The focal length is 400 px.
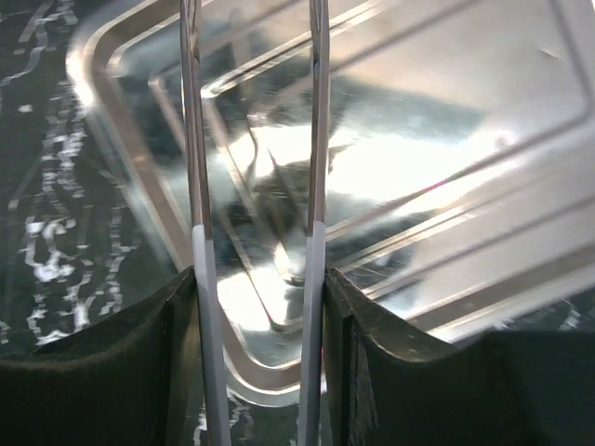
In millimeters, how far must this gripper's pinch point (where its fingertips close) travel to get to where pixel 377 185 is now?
116

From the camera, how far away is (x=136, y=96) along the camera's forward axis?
0.772ft

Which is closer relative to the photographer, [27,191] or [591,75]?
[591,75]

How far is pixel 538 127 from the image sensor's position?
23.2cm

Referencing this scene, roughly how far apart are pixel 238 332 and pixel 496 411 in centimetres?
22.9

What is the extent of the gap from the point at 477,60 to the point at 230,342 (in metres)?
0.219

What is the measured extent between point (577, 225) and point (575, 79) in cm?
8.2

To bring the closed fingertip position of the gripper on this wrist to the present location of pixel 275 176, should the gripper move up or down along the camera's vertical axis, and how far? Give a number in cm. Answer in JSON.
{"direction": "up", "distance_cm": 4.7}

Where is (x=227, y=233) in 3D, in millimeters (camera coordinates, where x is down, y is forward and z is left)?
(7, 245, 43)

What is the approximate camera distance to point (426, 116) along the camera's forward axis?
23.3 centimetres

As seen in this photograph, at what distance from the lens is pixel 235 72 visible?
232 mm

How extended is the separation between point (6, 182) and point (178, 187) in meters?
0.113

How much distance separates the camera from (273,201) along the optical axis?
0.242 meters

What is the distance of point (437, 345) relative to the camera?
7.7 cm

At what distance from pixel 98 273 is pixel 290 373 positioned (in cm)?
13.9

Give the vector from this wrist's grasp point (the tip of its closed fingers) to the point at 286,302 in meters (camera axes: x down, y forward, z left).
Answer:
(0.030, 0.101, -0.007)

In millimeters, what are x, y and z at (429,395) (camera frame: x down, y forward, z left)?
(21, 49, -16)

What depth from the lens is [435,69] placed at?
22.9 centimetres

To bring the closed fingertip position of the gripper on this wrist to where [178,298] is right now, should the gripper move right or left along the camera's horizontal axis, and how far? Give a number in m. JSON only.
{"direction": "left", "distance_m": 0.019}

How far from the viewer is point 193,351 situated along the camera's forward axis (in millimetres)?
127

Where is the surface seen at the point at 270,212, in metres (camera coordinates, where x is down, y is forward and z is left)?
(-0.006, 0.243, 0.017)

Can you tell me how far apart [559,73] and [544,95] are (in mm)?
13

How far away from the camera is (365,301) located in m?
0.106
